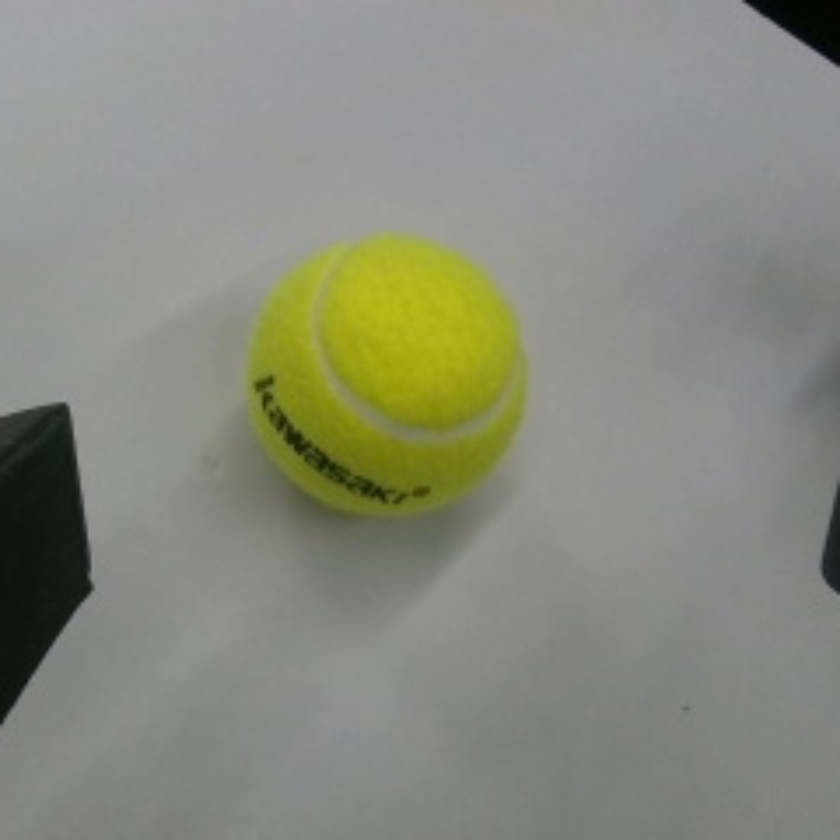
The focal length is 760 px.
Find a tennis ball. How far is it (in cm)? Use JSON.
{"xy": [386, 376], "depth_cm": 15.2}
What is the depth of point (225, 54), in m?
0.277
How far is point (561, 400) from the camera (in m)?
0.239
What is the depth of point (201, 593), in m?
0.181
